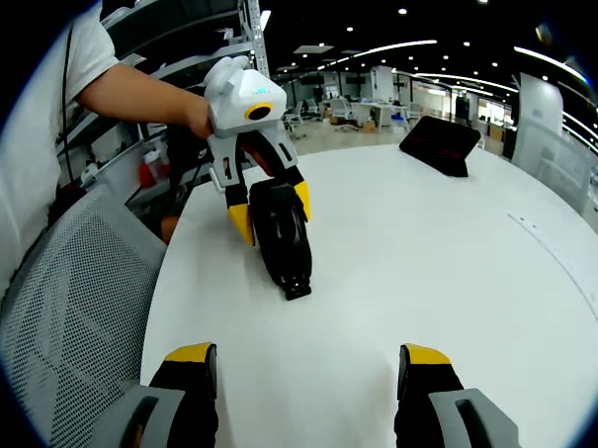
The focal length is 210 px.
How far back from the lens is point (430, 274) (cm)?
17.7 centimetres
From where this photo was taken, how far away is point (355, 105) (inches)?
158.4 inches
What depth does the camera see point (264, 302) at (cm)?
18.4 centimetres
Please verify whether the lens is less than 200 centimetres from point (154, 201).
yep
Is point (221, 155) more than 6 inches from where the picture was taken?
yep
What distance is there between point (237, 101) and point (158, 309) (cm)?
23.4 centimetres
